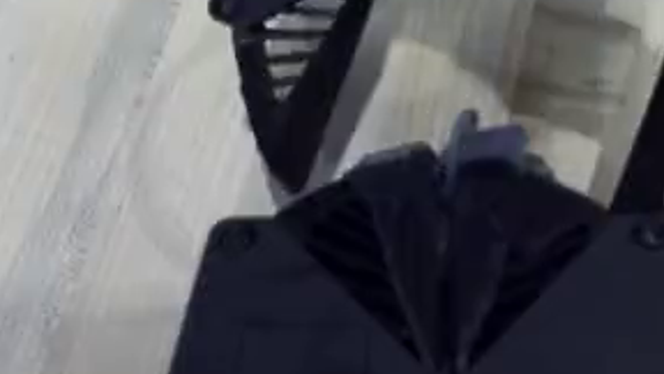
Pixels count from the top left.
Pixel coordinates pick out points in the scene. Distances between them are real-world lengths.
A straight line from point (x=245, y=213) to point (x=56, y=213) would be 67mm long.
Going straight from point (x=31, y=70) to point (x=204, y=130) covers 68mm.
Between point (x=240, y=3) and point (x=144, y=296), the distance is 129mm.
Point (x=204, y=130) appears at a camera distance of 328mm.
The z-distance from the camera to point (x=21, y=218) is 321mm.
